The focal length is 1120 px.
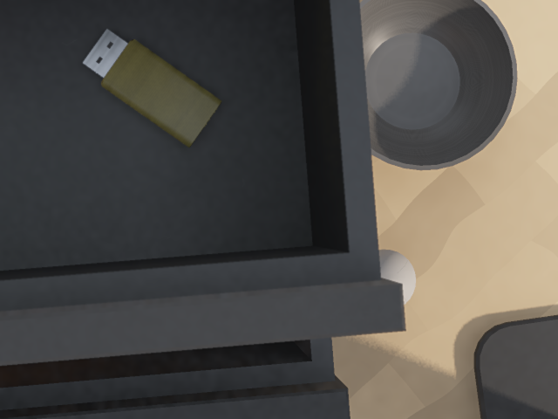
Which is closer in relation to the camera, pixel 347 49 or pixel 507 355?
pixel 347 49

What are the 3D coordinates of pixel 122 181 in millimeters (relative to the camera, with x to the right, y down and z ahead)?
(-53, -10, 379)

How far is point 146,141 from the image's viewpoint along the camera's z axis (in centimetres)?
38.0

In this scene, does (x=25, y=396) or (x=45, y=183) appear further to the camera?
(x=25, y=396)

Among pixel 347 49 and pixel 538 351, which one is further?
pixel 538 351

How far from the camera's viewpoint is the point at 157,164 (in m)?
0.380

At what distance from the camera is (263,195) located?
38.3 cm

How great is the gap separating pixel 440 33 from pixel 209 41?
385 millimetres

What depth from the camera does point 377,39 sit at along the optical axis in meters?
0.736

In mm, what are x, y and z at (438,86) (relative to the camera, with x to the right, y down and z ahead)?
(105, -81, 742)

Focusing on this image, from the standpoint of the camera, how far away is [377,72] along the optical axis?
739 mm

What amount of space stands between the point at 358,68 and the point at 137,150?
10.6cm

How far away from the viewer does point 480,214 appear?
2.453 ft

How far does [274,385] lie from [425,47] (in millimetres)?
383

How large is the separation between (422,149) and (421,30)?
80 mm

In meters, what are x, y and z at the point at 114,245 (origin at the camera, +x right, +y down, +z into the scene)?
(-0.056, 0.012, 0.379)

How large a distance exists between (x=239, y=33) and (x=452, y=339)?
41.1 cm

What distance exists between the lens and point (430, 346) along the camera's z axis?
0.744m

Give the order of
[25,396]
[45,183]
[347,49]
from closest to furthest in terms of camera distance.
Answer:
[347,49], [45,183], [25,396]

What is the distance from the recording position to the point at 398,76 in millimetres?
740

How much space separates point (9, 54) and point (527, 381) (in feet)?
1.551

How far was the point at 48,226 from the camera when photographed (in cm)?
37.7

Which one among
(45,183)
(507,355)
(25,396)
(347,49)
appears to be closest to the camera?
(347,49)
